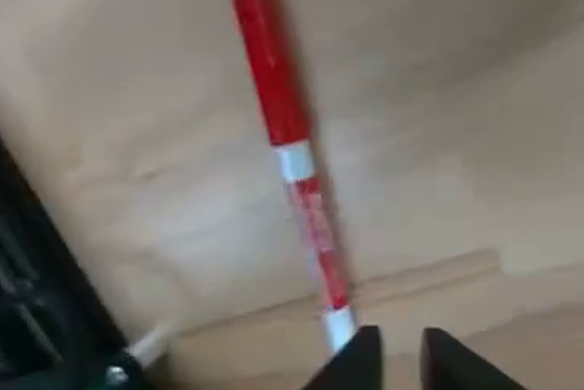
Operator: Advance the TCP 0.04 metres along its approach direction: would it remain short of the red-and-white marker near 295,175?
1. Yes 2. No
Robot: 1
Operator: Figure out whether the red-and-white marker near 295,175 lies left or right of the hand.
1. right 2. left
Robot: 2
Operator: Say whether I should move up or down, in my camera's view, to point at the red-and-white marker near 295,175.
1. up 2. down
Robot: 1
